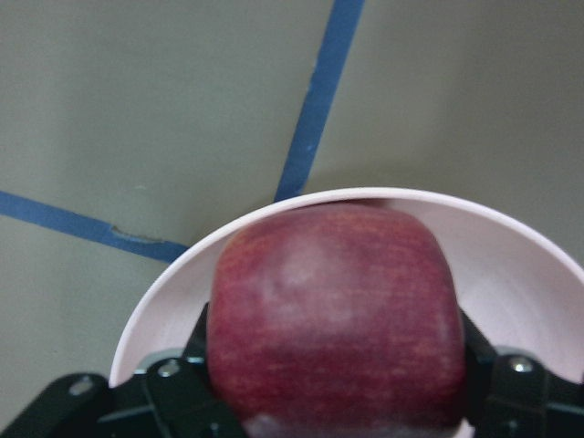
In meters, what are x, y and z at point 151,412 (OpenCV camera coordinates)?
(-0.035, 0.046, 0.100)

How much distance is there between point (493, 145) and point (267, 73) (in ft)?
0.281

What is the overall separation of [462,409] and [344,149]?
92mm

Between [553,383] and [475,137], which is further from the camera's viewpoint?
[475,137]

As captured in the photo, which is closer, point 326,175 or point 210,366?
point 210,366

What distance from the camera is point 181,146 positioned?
0.160 meters

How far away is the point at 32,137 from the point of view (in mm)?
161

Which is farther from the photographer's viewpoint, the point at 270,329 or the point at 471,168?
the point at 471,168

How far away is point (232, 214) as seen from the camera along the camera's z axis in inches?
6.57

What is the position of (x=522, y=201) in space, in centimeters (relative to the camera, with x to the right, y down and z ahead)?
(8.4, -0.6, 16.2)

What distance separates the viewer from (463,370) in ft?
0.380

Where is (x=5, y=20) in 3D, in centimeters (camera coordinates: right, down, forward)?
(-10.3, -6.9, 14.8)

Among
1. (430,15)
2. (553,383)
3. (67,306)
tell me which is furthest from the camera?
(67,306)

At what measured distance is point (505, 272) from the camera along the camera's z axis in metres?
0.155

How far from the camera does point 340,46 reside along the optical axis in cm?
14.7

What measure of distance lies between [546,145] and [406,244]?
2.96 inches

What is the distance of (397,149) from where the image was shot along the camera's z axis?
0.157 meters

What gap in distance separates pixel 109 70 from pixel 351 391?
0.439 feet

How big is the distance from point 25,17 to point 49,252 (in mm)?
88

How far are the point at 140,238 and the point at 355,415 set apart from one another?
0.353 feet

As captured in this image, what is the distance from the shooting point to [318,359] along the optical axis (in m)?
0.110

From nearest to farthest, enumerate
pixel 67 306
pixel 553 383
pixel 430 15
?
pixel 553 383 → pixel 430 15 → pixel 67 306

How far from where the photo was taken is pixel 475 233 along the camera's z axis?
14.5 cm
